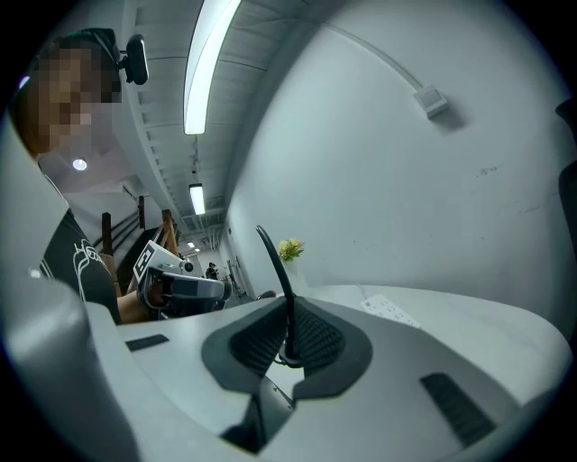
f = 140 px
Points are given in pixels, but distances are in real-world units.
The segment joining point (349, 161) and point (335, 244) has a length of 43.2 cm.
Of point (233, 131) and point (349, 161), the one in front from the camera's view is point (349, 161).
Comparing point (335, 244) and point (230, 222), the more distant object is point (230, 222).
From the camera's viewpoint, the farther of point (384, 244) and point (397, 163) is point (384, 244).
